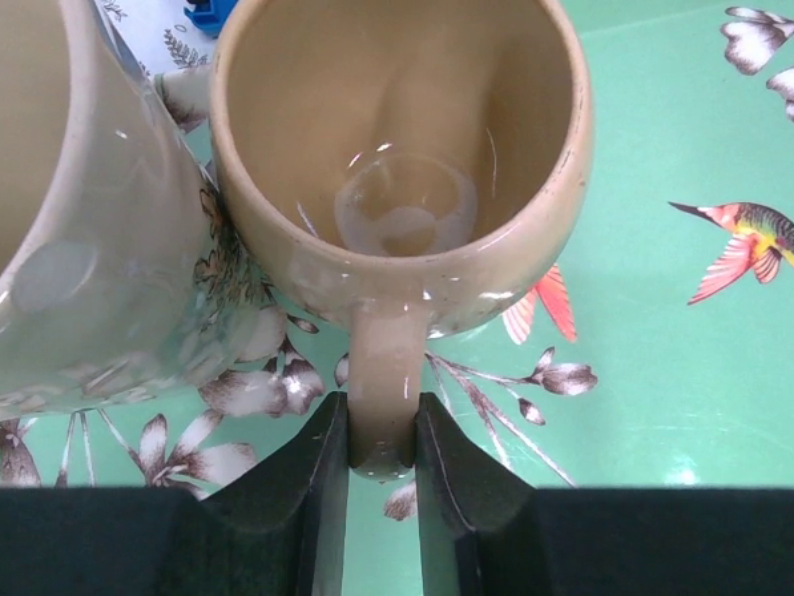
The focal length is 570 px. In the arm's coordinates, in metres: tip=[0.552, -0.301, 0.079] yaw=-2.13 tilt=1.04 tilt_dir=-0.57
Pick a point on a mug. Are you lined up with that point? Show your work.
Mug: at (45, 280)
Where the gripper would land, going straight down: (386, 397)
Error right in the image ≈ -0.047 m
Error up in the image ≈ 0.012 m
Image right, in the arm's axes = (cos(yaw), sin(yaw)) = (cos(-2.13), sin(-2.13)) = (-0.531, -0.848)
Image up, in the arm's axes = (-sin(yaw), cos(yaw)) = (0.848, -0.531)
Move = error right × image right + error up × image up = -0.047 × (-0.531, -0.848) + 0.012 × (0.848, -0.531) = (0.035, 0.033) m
Goal = tip + move = (0.552, -0.301) + (0.035, 0.033) = (0.587, -0.268) m
Distance to move = √(0.035² + 0.033²) = 0.048 m
Lined up (within 0.02 m)? 0.048 ≥ 0.02, so no
